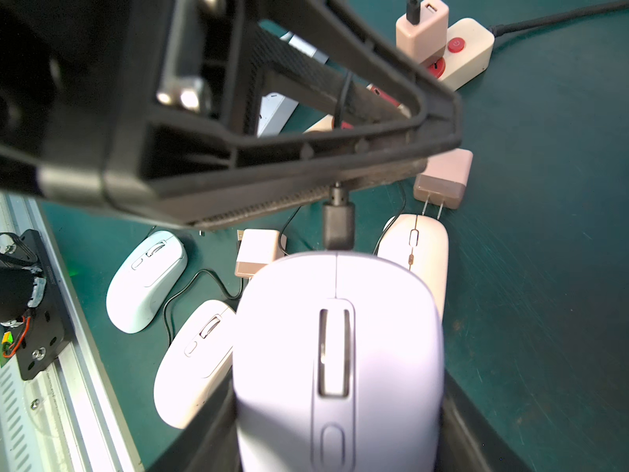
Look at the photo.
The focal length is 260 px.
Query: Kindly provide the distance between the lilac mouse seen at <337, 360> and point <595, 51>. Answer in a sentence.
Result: distance from the lilac mouse seen at <337, 360> to point <595, 51> is roughly 36.7 cm
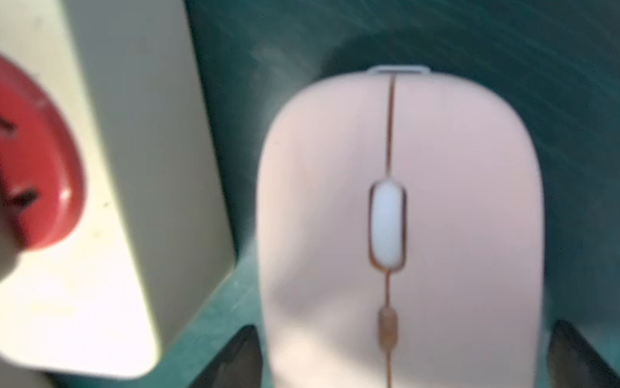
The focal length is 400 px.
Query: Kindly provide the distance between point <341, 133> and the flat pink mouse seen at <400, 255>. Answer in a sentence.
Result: distance from point <341, 133> to the flat pink mouse seen at <400, 255> is roughly 2.3 cm
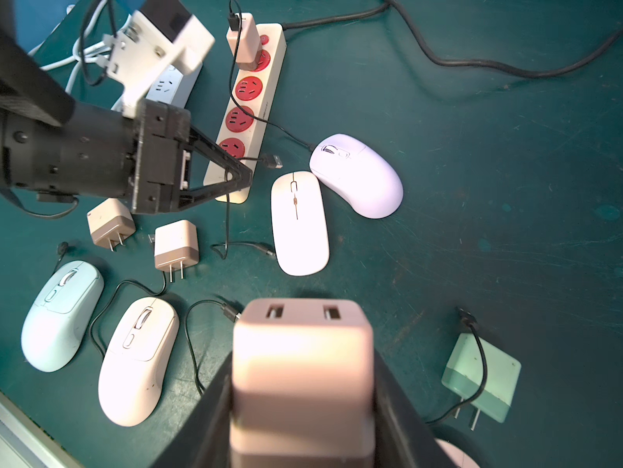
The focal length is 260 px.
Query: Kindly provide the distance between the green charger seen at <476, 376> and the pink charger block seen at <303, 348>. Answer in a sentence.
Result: distance from the green charger seen at <476, 376> to the pink charger block seen at <303, 348> is roughly 21.7 cm
